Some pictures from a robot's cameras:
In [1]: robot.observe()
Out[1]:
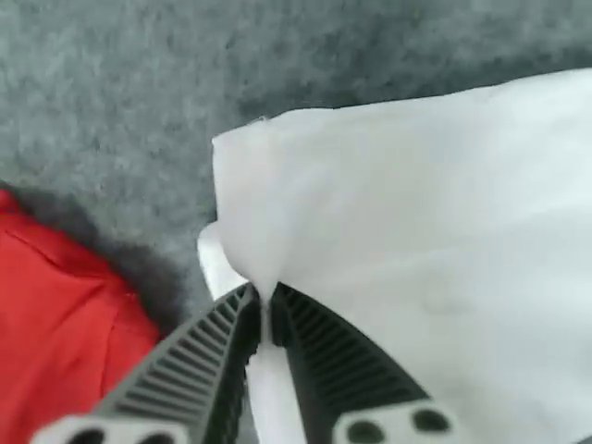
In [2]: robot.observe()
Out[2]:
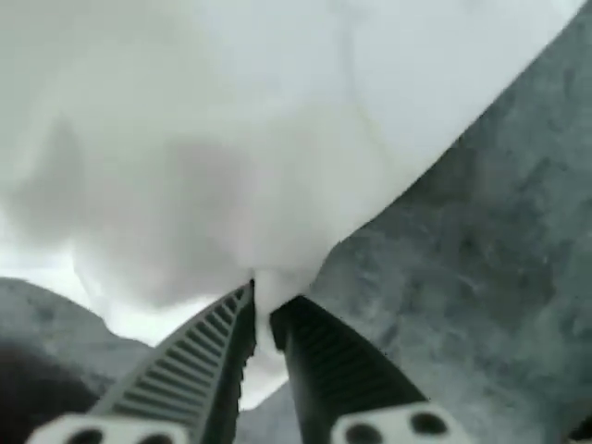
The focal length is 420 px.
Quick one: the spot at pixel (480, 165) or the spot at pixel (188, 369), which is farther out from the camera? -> spot at pixel (480, 165)
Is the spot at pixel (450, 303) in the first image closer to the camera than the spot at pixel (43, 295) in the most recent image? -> no
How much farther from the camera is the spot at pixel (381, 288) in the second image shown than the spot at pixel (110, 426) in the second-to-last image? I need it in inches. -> 3.0
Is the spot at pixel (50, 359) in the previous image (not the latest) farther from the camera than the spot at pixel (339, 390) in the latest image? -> yes
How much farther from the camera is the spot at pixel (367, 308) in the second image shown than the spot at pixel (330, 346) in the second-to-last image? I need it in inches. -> 2.1
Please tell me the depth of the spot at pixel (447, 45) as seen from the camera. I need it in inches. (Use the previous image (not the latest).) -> 5.9
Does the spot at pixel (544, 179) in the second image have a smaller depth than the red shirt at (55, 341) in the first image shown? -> yes
